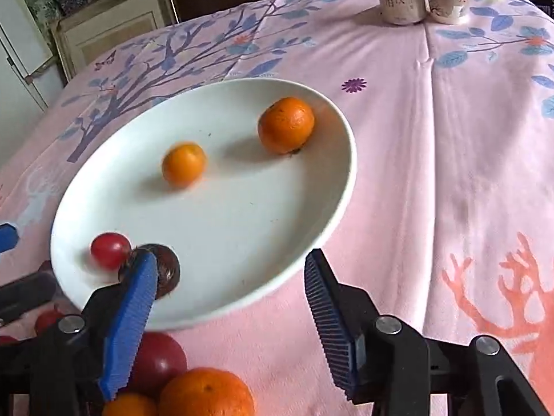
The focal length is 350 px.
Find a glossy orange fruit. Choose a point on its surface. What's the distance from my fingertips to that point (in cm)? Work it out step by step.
Where the fingertips would meet: pixel (235, 265), depth ~ 12.9 cm
Glossy orange fruit: pixel (183, 164), depth ~ 28.2 cm
Ahead = object depth - fingertip depth = 28.2 - 12.9 = 15.3 cm
Right of the fingertips ~ -4.0 cm
Down from the fingertips ~ -4.0 cm
Total distance = sqrt(ahead**2 + right**2 + down**2) = sqrt(15.3**2 + (-4.0)**2 + (-4.0)**2) = 16.3 cm
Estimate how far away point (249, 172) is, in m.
0.287
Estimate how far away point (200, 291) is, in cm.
21.9
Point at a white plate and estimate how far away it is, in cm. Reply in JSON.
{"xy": [240, 231], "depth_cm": 24.7}
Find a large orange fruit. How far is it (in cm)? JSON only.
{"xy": [205, 407], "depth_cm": 13.3}
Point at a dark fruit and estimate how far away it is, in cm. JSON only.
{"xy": [167, 262], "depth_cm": 21.9}
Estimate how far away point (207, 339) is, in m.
0.200
